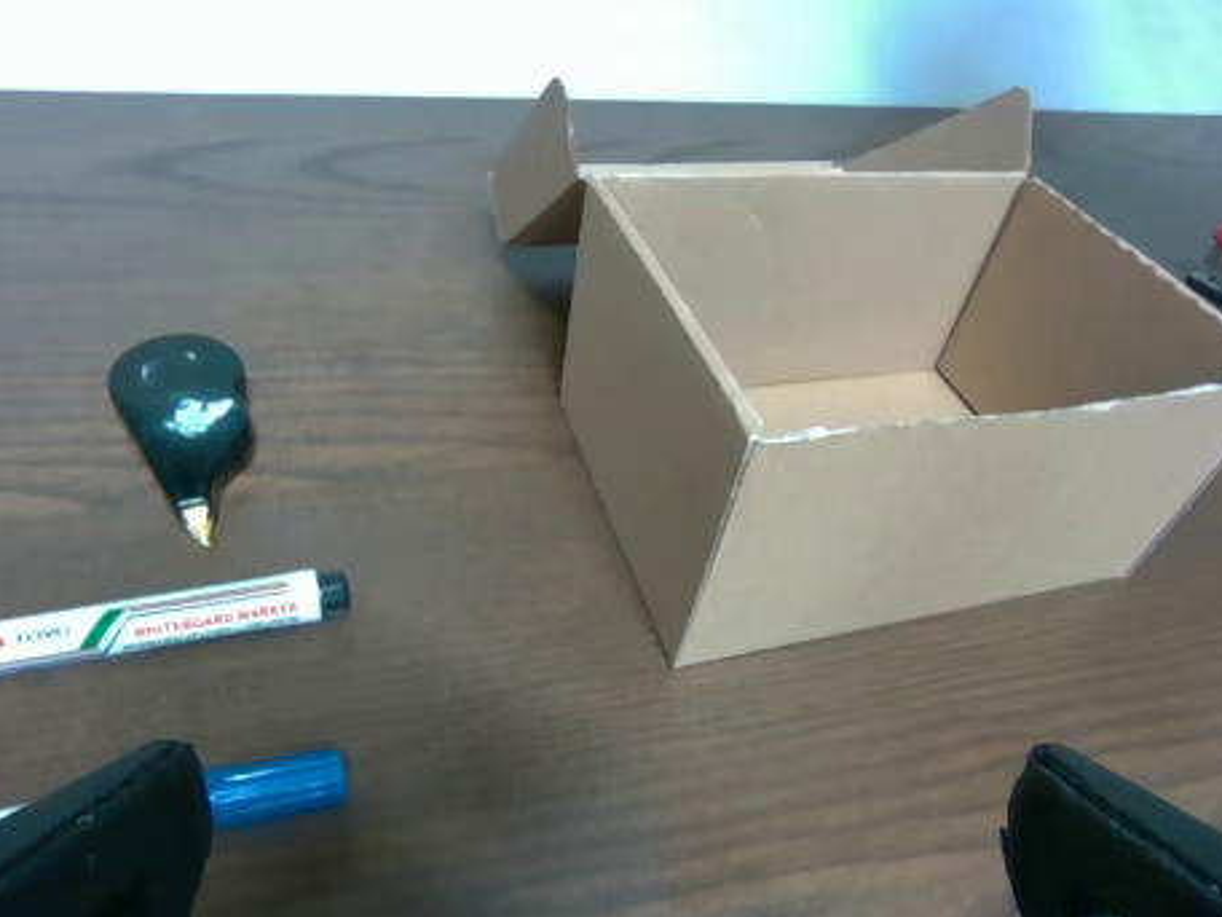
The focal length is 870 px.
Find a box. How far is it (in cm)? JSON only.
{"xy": [907, 398], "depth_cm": 39.9}
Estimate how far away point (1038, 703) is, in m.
0.284
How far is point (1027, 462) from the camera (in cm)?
25.7
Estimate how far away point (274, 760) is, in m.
0.223
